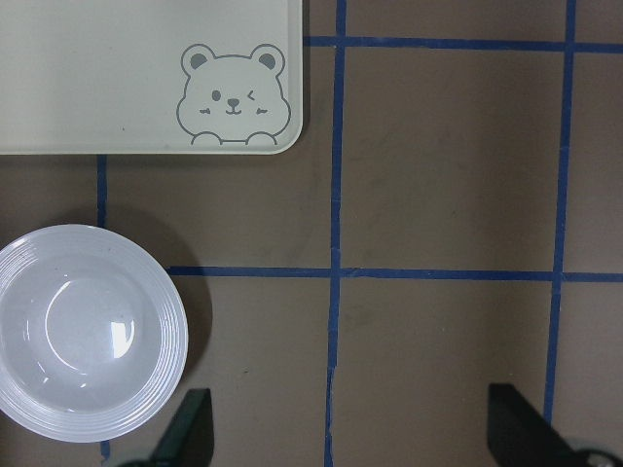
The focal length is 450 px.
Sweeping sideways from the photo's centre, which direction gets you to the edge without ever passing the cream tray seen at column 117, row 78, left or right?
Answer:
Right.
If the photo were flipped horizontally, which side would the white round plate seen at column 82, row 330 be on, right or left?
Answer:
Right.
